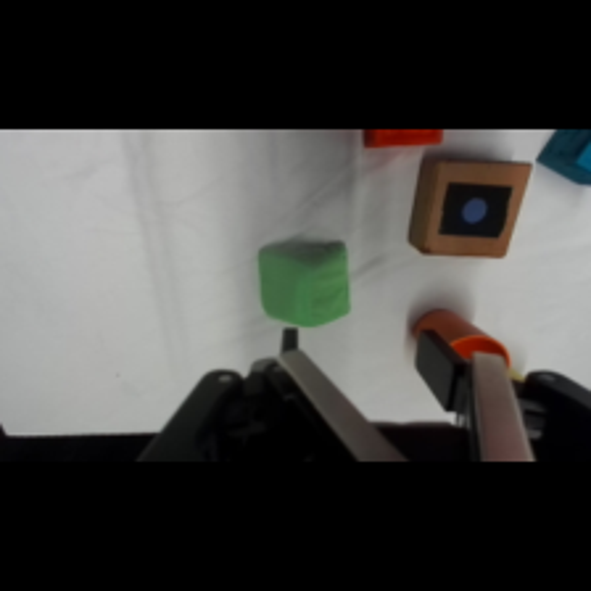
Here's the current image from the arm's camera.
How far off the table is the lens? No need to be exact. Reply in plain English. It's 35 cm up.
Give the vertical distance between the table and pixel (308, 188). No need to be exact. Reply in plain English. Its height is 0 cm.
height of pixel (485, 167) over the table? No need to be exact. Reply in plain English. It's 4 cm up.
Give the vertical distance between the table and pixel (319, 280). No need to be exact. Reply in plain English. It's 4 cm up.
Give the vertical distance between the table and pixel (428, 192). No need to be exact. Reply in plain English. It's 3 cm up.
